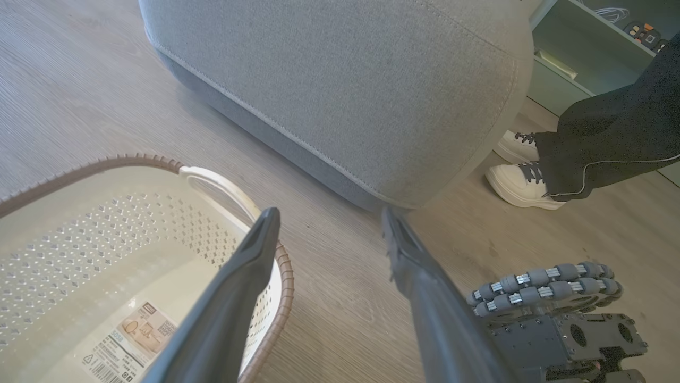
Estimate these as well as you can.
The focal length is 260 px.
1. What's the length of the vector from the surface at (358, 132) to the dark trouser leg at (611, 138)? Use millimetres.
622 millimetres
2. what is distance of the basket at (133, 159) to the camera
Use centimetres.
24.7 centimetres
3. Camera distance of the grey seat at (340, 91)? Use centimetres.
31.1 centimetres
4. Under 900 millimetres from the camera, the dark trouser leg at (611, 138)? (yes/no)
Yes
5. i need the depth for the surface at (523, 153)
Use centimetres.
80.0 centimetres
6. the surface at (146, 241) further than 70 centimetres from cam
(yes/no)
No
